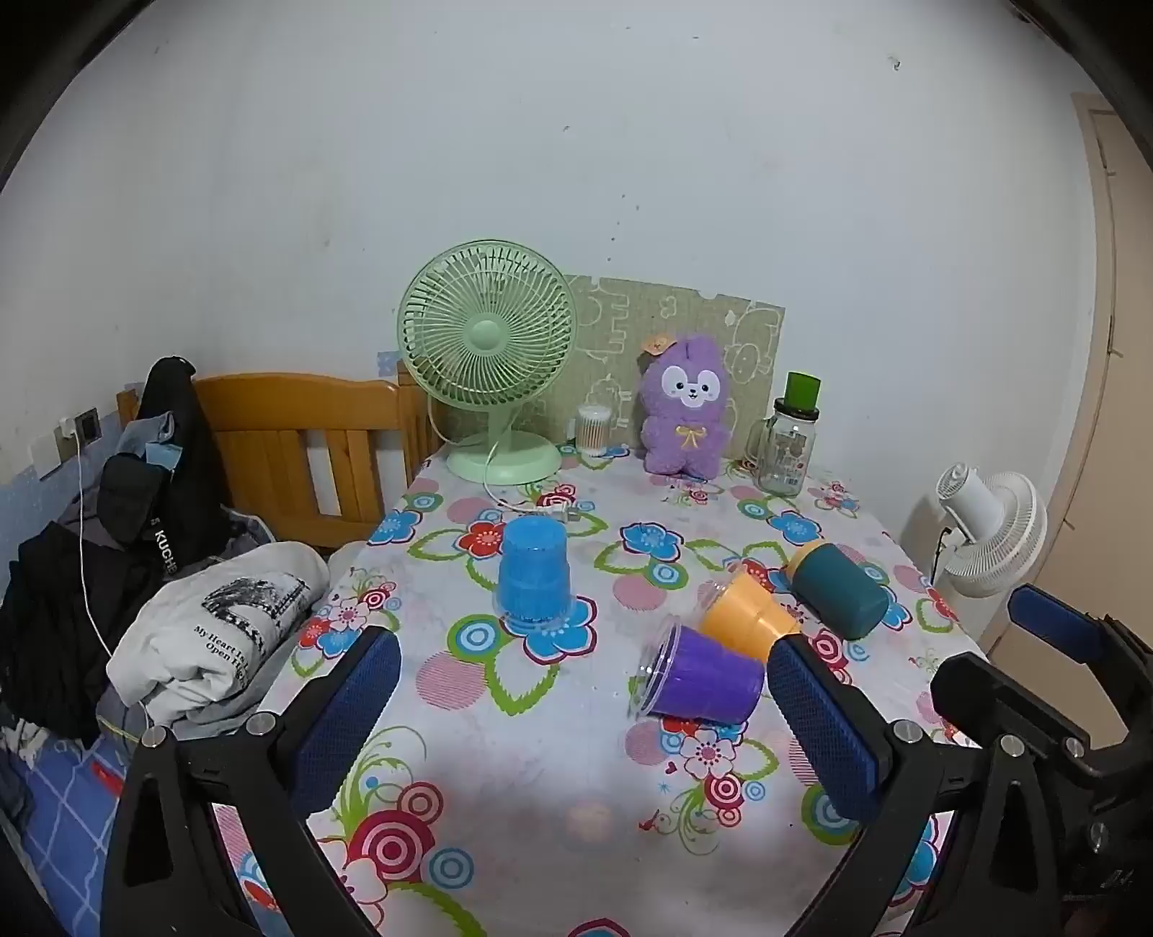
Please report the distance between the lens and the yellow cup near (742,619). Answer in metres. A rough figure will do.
0.32
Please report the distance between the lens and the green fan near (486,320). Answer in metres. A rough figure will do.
0.46
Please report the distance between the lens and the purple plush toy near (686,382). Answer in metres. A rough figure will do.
0.64
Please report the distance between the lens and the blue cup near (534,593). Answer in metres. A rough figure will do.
0.36
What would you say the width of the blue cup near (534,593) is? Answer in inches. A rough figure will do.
2
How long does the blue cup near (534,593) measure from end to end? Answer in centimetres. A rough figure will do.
10
